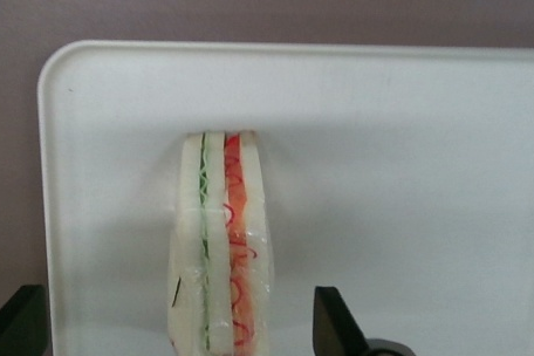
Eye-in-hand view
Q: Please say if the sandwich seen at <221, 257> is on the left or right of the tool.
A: Right
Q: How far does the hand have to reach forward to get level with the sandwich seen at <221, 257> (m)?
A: ~0.074 metres
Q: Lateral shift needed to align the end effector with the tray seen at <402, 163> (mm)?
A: Right: 144 millimetres
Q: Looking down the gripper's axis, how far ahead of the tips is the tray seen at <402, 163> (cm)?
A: ~16.2 centimetres
